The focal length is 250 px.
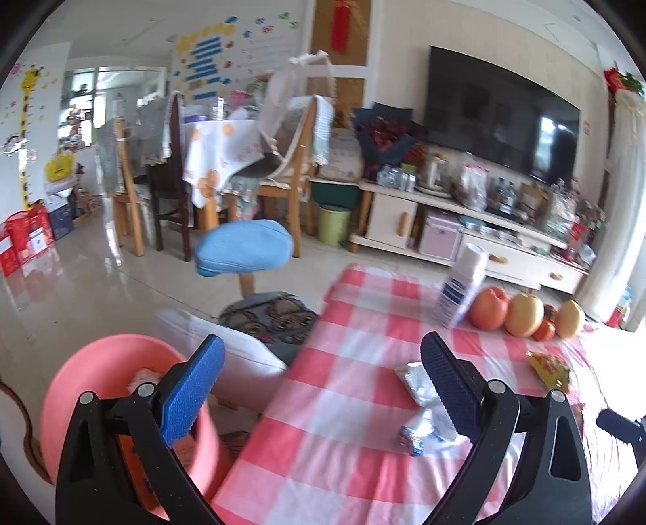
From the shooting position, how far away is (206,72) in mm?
1528

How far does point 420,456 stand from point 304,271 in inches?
46.97

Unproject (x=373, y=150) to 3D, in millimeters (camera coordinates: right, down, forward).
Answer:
(278, -667, 1292)

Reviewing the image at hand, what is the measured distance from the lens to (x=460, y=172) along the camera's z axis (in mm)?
1158

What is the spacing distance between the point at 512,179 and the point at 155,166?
7.299ft

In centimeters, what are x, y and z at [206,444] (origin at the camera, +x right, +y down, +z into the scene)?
(-10.0, 15.1, 15.3)

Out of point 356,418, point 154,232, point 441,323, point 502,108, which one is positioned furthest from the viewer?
point 154,232

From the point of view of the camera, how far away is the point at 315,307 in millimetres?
1103

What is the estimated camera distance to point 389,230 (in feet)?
4.638

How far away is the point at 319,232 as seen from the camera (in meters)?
1.650

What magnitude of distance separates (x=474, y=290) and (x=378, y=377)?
0.201 m

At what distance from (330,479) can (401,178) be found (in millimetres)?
1349

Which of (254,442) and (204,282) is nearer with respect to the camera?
(254,442)

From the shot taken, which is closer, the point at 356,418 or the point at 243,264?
the point at 356,418

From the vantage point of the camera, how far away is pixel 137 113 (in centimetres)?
88.7

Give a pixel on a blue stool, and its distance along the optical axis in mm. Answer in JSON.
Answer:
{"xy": [246, 246], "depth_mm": 604}

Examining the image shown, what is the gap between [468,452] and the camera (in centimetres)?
17.9

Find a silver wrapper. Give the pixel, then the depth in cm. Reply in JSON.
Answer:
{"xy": [414, 378], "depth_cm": 26.4}

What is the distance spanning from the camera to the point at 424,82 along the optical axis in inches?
45.91

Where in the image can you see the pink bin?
[93,388]

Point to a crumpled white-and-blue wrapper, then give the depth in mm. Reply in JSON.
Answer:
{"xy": [424, 434], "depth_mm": 189}
